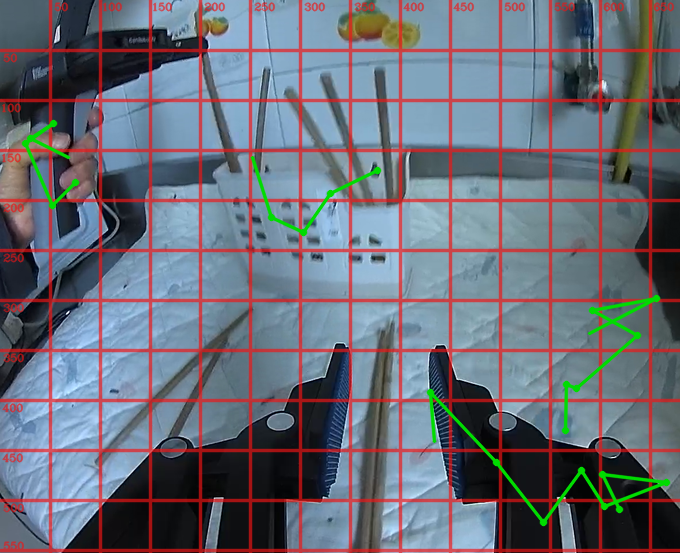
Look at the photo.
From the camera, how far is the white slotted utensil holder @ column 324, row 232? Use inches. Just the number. 13
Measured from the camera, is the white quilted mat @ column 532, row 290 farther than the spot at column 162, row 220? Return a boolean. False
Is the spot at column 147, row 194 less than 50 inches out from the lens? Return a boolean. True
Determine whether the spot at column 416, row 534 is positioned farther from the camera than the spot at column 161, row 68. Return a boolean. False
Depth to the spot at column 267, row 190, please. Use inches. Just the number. 13
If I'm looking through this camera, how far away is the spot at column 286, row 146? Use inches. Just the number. 19
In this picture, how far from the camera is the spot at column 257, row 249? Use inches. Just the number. 15
